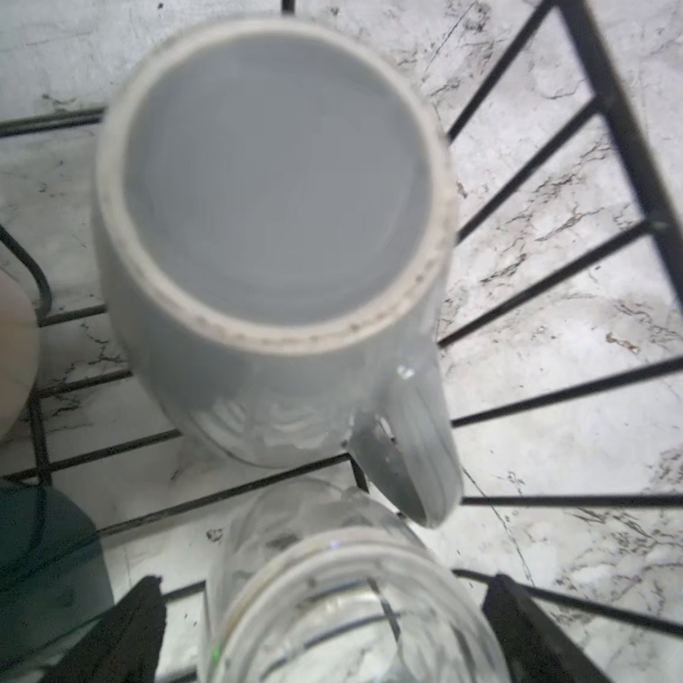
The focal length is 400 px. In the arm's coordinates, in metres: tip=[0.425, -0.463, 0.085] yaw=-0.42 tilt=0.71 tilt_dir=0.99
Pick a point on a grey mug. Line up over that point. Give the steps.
Grey mug: pixel (268, 206)
Where the gripper would land: (291, 546)
Error right in the image: about -0.014 m
Error up in the image: about 0.063 m
Image right, in the arm's axes = (cos(yaw), sin(yaw)) = (cos(-0.42), sin(-0.42)) = (0.913, -0.408)
Image up, in the arm's axes = (-sin(yaw), cos(yaw)) = (0.408, 0.913)
Move = error right * image right + error up * image up = -0.014 * (0.913, -0.408) + 0.063 * (0.408, 0.913) = (0.013, 0.063) m
Goal = tip + move = (0.425, -0.463) + (0.013, 0.063) = (0.438, -0.400) m
Distance to move = sqrt(0.013^2 + 0.063^2) = 0.064 m
Lined up before the move (within 0.02 m)? 0.064 >= 0.02, so no
